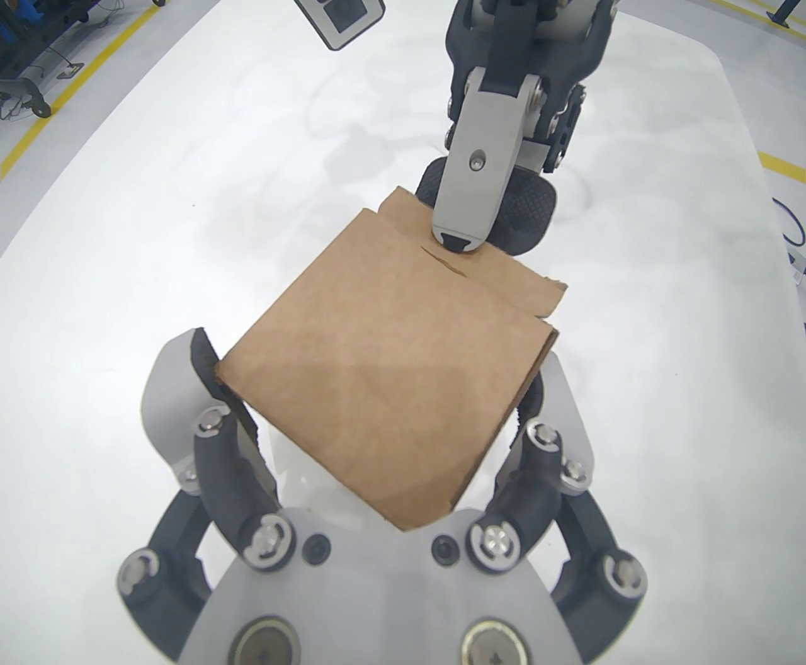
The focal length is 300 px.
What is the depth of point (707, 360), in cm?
18.2
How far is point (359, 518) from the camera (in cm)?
14.9
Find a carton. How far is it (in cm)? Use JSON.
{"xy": [391, 370], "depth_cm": 9.6}
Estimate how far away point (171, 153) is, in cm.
22.6
